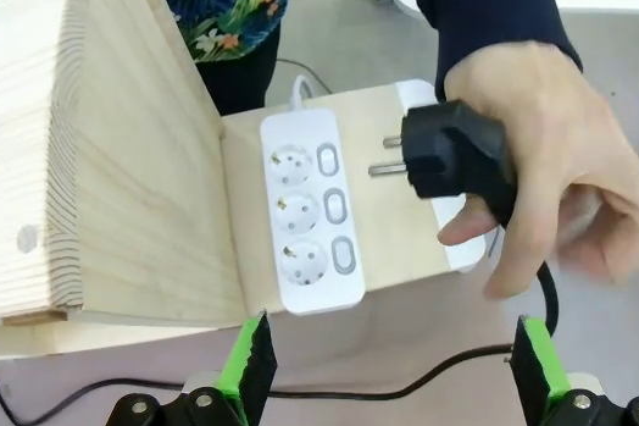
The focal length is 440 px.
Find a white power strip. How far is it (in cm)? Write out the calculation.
Pixel: (307, 193)
Edges: (293, 111), (325, 310)
Span in the image = sqrt((325 - 293)**2 + (310 - 111)**2) = 202 px
True span ~ 17.4 cm
Depth = focal length * true span / span in the image = 440 * 17.4 / 202 = 37.9 cm
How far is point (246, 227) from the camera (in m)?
0.392
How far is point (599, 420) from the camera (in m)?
0.088
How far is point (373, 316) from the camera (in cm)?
43.1
